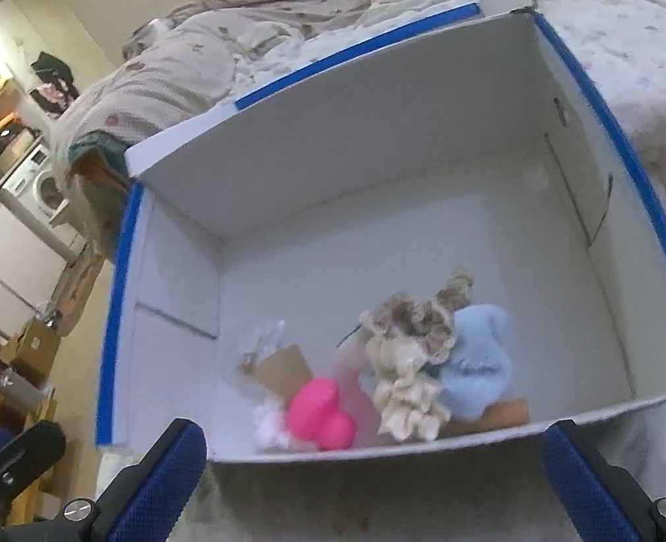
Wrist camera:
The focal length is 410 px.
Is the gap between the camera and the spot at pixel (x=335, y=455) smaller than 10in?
Yes.
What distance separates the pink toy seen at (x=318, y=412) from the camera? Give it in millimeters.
246mm from the camera.
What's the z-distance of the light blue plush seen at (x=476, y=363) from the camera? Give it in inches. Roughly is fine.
It's roughly 8in from the lens.
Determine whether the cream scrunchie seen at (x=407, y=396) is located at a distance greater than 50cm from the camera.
No.
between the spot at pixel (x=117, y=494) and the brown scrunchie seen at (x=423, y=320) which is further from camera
It would be the brown scrunchie seen at (x=423, y=320).
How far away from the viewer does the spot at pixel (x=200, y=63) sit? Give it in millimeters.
I'd say 838mm.
